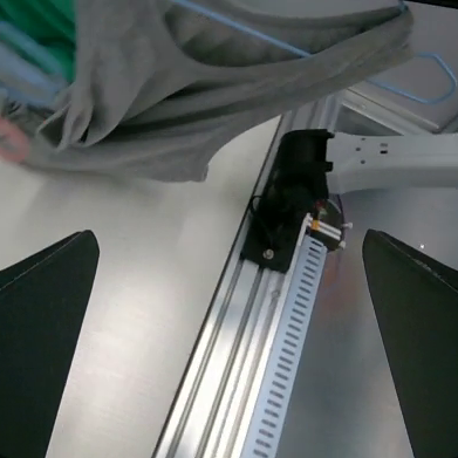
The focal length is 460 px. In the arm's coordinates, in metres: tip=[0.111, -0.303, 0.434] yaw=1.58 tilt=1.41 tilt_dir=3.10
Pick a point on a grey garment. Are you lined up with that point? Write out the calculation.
Grey garment: pixel (169, 83)
Spot straight below the gripper: (129, 388)
Gap right in the picture ≈ -0.008 m, after correcting for the viewing angle (in raw pixels, the point is right of the landing spot)
Gap up in the picture ≈ 0.215 m
Picture right, in the arm's axes = (cos(yaw), sin(yaw)) = (cos(1.58), sin(1.58)) = (-0.009, 1.000)
Picture up, in the arm's axes = (-sin(yaw), cos(yaw)) = (-1.000, -0.009)
Move = gap right × picture right + gap up × picture up = -0.008 × (-0.009, 1.000) + 0.215 × (-1.000, -0.009) = (-0.215, -0.010) m
Target = tip + move = (0.111, -0.303) + (-0.215, -0.010) = (-0.104, -0.313) m
Length of the move = √((-0.215)² + (-0.010)²) = 0.215 m
Lined up (within 0.02 m)? 0.215 ≥ 0.02, so no
